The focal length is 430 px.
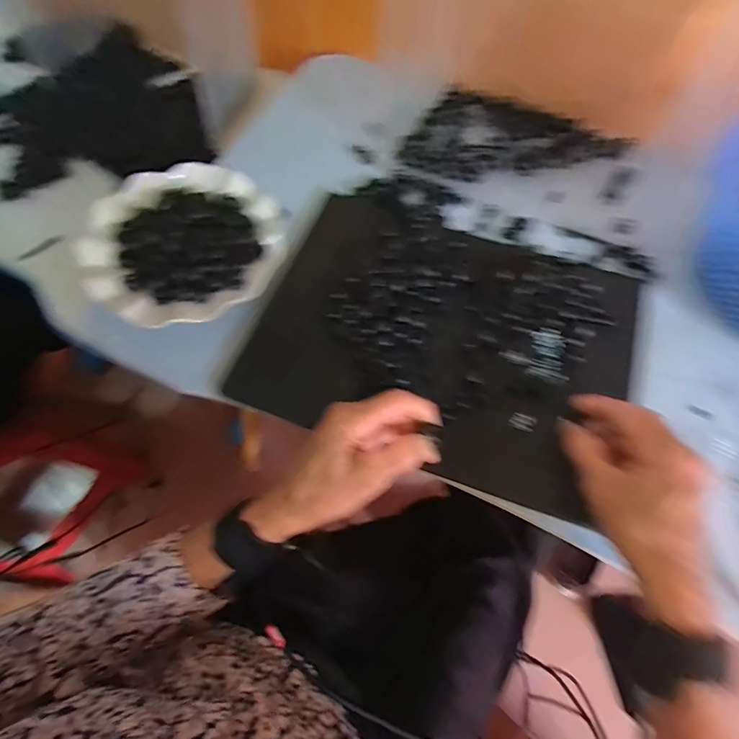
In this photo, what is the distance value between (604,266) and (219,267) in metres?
0.38

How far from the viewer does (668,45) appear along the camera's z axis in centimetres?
42.3

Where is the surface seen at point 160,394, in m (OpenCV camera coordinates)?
(-0.424, 0.051, 0.872)

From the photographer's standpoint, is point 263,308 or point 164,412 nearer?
point 263,308

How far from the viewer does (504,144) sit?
48.2 centimetres

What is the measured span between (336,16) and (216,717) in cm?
77.6

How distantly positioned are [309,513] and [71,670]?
0.19 meters

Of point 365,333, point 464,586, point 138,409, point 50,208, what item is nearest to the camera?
point 365,333

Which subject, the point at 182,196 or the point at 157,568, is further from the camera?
the point at 182,196

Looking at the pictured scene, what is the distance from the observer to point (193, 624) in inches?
13.85

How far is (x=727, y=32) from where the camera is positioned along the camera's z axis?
1.310 feet

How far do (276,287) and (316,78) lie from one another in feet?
0.90

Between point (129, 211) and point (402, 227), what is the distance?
0.26 meters

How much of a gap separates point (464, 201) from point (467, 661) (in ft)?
1.53

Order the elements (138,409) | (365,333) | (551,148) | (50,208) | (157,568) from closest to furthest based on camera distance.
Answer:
(157,568)
(365,333)
(551,148)
(50,208)
(138,409)

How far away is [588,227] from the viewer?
1.460ft

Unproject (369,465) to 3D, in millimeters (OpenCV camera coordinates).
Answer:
(0, 66, 296)

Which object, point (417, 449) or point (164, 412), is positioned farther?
point (164, 412)

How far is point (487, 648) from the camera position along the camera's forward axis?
41.7 centimetres

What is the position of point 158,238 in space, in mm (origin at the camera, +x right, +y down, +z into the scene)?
(-187, -117, 380)

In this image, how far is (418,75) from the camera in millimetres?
480

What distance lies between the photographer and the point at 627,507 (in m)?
0.27

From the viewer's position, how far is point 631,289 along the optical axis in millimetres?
404
